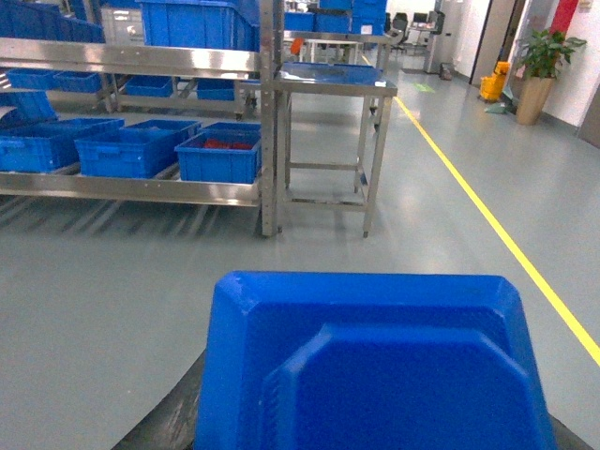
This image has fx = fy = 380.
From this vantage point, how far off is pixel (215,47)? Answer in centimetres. 142.0 cm.
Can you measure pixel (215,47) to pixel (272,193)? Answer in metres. 0.706 m.
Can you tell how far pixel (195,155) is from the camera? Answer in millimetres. 1683 mm.
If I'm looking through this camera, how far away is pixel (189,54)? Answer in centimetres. 141.5 cm.
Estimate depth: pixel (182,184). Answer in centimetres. 170.8 cm.
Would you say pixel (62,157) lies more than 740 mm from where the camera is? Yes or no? Yes.
